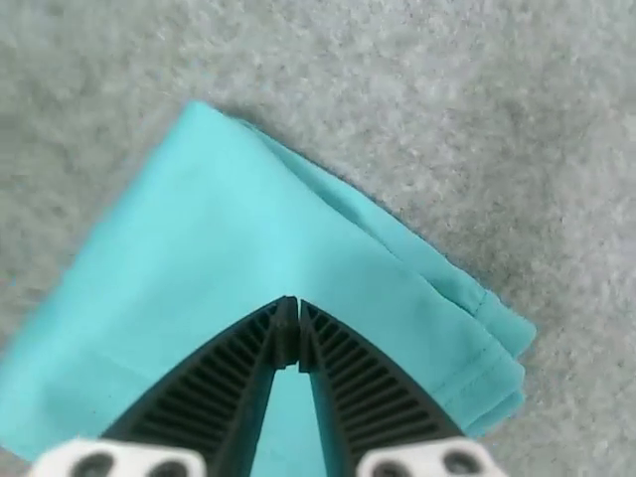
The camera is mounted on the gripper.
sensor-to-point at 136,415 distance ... 83 mm
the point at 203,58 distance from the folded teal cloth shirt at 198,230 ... 65 mm
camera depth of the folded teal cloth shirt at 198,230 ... 171 mm
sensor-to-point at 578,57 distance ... 199 mm
